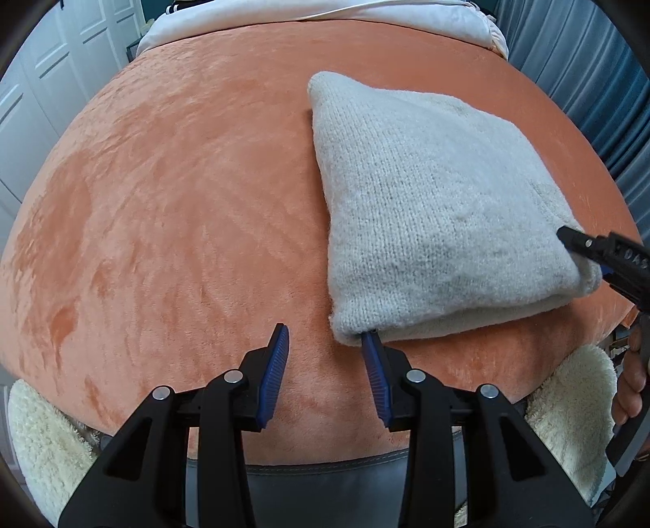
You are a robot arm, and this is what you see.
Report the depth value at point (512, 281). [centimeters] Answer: Maybe 11.5 centimeters.
